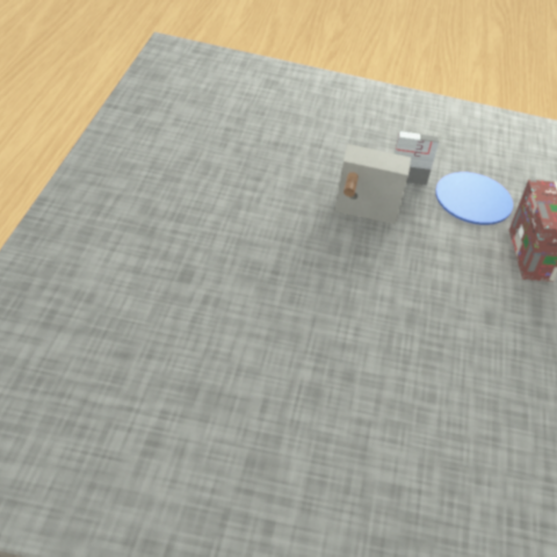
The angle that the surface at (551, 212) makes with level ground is 0°.
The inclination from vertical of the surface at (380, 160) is 90°.
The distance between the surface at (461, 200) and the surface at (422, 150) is 7cm.
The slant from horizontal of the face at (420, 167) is 90°.
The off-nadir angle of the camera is 45°.
